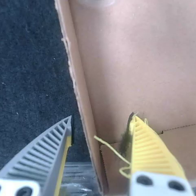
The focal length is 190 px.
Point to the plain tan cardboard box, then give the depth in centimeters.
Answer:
(150, 60), 13.4 centimeters

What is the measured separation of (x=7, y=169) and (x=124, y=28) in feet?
0.357

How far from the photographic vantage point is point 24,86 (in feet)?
0.434

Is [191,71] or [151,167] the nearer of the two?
[151,167]

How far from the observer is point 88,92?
13.7 cm

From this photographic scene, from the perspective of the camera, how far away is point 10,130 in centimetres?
13.9

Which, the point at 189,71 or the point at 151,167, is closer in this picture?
the point at 151,167

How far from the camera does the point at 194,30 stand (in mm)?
131

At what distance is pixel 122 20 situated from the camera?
127 millimetres

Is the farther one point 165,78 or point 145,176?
point 165,78

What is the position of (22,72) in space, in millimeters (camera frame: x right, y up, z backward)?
(-53, 18, -130)

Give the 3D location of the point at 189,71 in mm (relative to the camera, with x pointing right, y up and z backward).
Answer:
(67, 19, -138)

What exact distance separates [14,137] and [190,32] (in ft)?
0.487

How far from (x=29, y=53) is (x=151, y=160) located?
0.102 meters

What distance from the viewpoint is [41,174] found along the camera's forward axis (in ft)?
0.272

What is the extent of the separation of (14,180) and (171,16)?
0.134m

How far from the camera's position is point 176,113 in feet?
0.473

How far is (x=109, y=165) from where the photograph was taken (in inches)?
4.74
